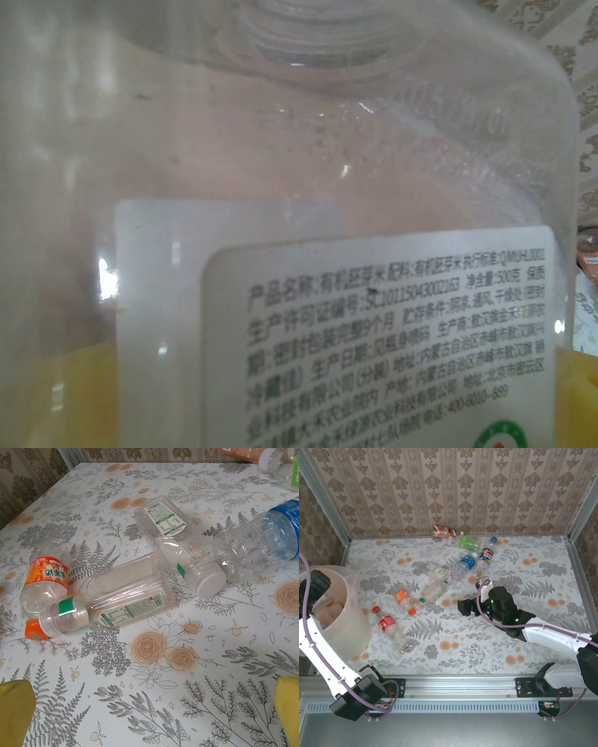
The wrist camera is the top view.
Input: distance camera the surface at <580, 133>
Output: ~52.2 cm.
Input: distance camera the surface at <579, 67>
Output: ~47.4 cm.
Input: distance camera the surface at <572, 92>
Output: ~49.4 cm.
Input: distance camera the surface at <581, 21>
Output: ~44.4 cm.
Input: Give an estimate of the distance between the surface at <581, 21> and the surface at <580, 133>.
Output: ~15.2 cm.
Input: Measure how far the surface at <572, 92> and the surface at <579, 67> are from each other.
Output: ~3.2 cm.
